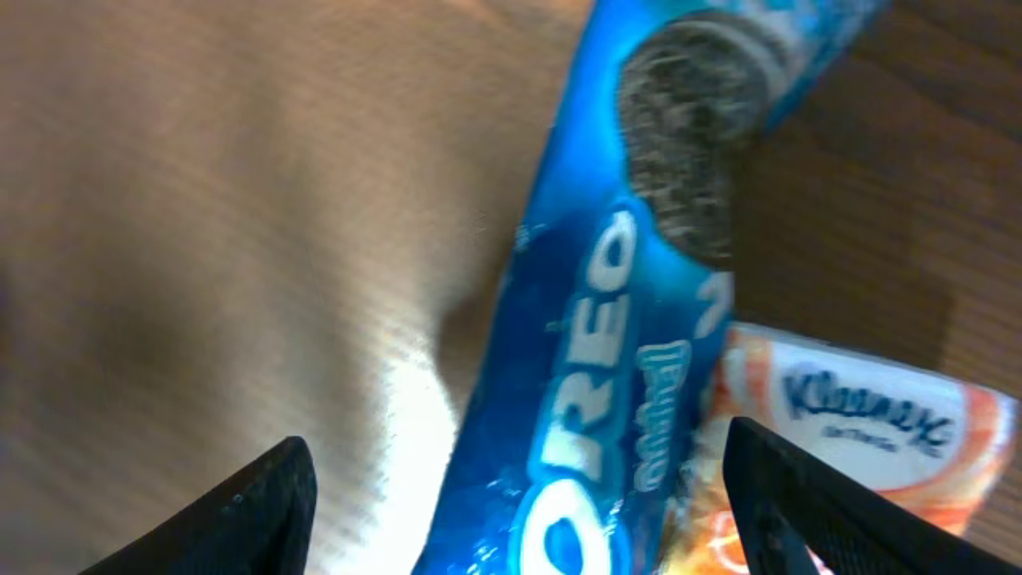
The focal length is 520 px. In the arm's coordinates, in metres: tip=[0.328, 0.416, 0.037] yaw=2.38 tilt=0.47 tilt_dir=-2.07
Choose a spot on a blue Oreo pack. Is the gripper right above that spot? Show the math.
Blue Oreo pack: pixel (621, 368)
Spot straight below the gripper: (513, 455)
Gap right in the image ≈ 0.022 m
Gap up in the image ≈ 0.019 m
Image right, in the arm's axes = (cos(yaw), sin(yaw)) = (cos(2.38), sin(2.38)) = (-0.724, 0.690)
Image up, in the arm's axes = (-sin(yaw), cos(yaw)) = (-0.690, -0.724)
Move = gap right × image right + gap up × image up = 0.022 × (-0.724, 0.690) + 0.019 × (-0.690, -0.724) = (-0.029, 0.001) m
Goal = tip + move = (0.328, 0.416) + (-0.029, 0.001) = (0.299, 0.417) m
Length of the move = √((-0.029)² + 0.001²) = 0.029 m
Lined up (within 0.02 m)? 0.029 ≥ 0.02, so no
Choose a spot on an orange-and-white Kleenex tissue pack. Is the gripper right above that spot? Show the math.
Orange-and-white Kleenex tissue pack: pixel (845, 432)
Spot straight below the gripper: (513, 455)
Gap right in the image ≈ 0.065 m
Gap up in the image ≈ 0.007 m
Image right, in the arm's axes = (cos(yaw), sin(yaw)) = (cos(2.38), sin(2.38)) = (-0.724, 0.690)
Image up, in the arm's axes = (-sin(yaw), cos(yaw)) = (-0.690, -0.724)
Move = gap right × image right + gap up × image up = 0.065 × (-0.724, 0.690) + 0.007 × (-0.690, -0.724) = (-0.052, 0.040) m
Goal = tip + move = (0.328, 0.416) + (-0.052, 0.040) = (0.276, 0.456) m
Length of the move = √((-0.052)² + 0.040²) = 0.066 m
Lined up (within 0.02 m)? 0.066 ≥ 0.02, so no
